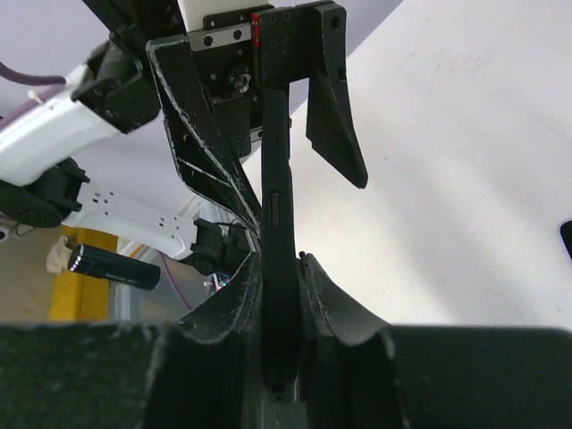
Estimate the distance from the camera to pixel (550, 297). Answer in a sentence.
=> The depth of pixel (550, 297) is 368 millimetres.
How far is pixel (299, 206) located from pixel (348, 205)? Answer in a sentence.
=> The distance from pixel (299, 206) to pixel (348, 205) is 109 millimetres.
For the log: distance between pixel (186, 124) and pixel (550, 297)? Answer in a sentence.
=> The Euclidean distance from pixel (186, 124) to pixel (550, 297) measures 404 millimetres.
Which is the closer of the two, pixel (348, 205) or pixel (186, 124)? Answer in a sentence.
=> The nearer to the camera, of pixel (348, 205) and pixel (186, 124), is pixel (186, 124).
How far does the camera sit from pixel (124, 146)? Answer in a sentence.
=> As far as I can tell, pixel (124, 146) is 784 millimetres from the camera.
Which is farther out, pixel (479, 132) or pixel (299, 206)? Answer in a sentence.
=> As for pixel (479, 132) and pixel (299, 206), the farther away is pixel (299, 206).
